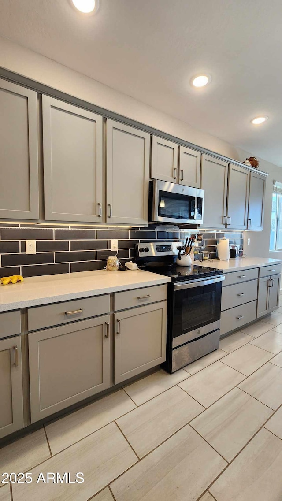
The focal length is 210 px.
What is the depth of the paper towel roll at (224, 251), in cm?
312.9
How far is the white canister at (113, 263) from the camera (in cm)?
206.4
